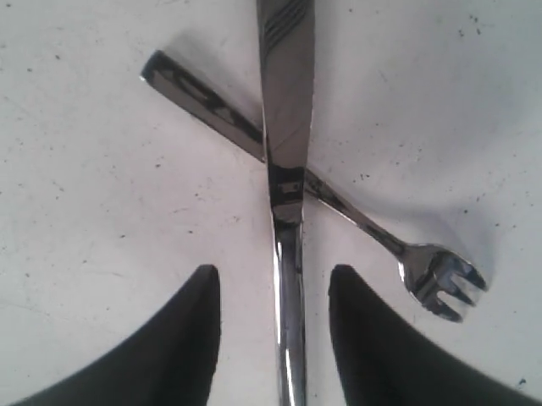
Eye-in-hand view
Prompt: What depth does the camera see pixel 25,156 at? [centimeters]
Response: 11.5 centimeters

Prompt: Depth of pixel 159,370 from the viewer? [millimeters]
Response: 68 millimeters

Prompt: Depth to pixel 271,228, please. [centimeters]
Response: 14.0 centimeters

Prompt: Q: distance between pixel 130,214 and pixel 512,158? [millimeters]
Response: 138 millimeters

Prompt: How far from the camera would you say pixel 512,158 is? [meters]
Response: 0.158 meters

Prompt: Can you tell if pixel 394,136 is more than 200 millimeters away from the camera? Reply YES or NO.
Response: NO

